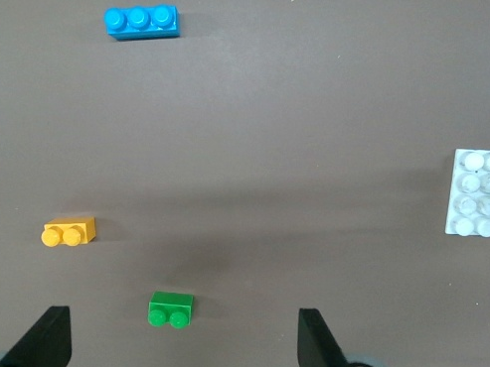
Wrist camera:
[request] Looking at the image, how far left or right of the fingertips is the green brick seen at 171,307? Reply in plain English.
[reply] 0.049 m to the left, more or less.
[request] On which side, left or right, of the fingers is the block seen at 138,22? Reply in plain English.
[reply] Left, as far as I can tell.
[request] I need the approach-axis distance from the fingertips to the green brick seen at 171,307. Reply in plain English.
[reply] 0.390 m ahead.
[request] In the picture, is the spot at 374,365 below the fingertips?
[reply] Yes.
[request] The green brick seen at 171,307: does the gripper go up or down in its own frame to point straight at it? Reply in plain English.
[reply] Move the gripper down.
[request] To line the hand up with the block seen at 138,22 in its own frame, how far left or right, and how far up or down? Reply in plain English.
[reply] Move 0.083 m to the left and 0.224 m up.
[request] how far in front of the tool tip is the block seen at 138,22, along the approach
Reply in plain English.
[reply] About 0.351 m, forward only.
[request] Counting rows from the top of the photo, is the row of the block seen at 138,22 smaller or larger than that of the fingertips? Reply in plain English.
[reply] The row number is smaller for the block seen at 138,22.
